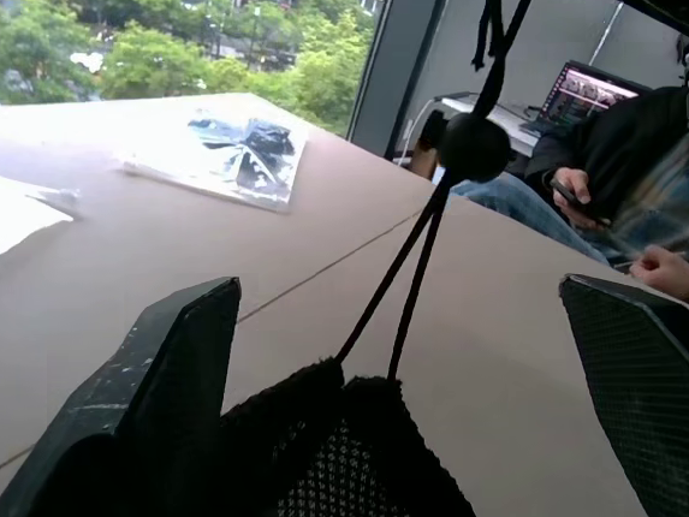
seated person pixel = (643,171)
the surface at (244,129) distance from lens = 62 centimetres.
